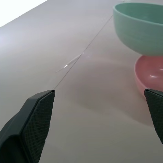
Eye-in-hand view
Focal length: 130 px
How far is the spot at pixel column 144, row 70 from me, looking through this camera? 27.1cm
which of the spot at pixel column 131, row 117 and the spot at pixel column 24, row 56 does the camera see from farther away the spot at pixel column 24, row 56
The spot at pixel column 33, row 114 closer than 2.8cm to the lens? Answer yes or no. no
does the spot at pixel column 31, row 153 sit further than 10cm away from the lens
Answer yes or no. no
